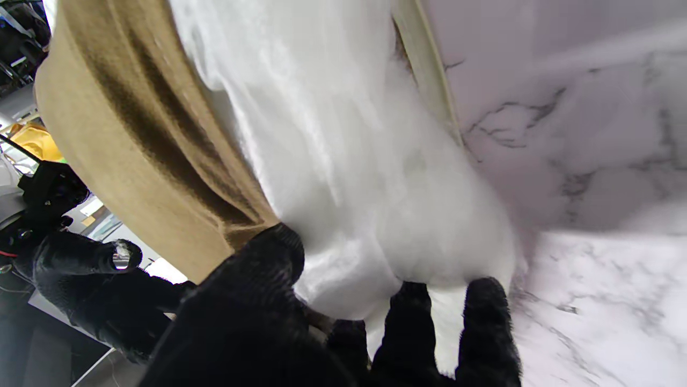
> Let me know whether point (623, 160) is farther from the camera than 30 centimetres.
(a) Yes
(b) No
b
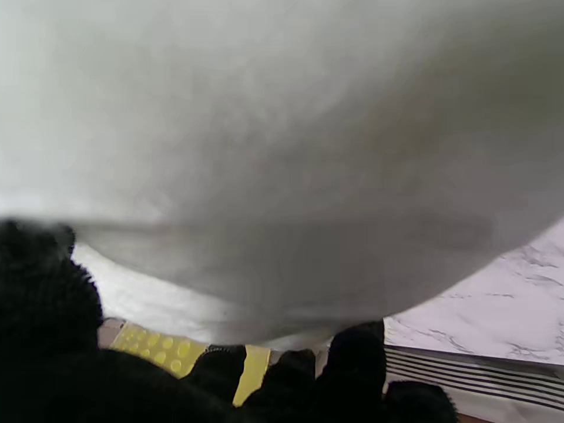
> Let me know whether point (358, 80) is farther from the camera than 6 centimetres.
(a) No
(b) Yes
b
